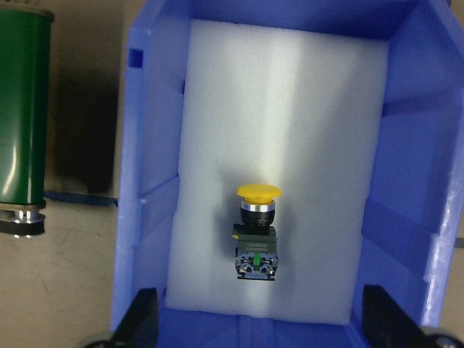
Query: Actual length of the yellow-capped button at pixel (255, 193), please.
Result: Tip to tip, the yellow-capped button at pixel (255, 193) measures about 35 millimetres.
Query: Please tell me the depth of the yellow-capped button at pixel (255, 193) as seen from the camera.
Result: The camera sees the yellow-capped button at pixel (255, 193) at a depth of 268 millimetres.
